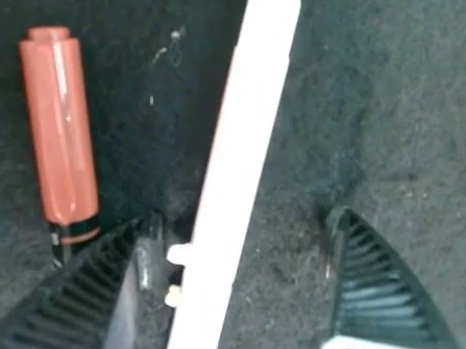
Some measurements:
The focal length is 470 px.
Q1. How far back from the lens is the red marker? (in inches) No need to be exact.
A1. 4 in

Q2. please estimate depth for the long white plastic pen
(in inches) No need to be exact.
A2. 4 in

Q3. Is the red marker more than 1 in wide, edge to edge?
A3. No

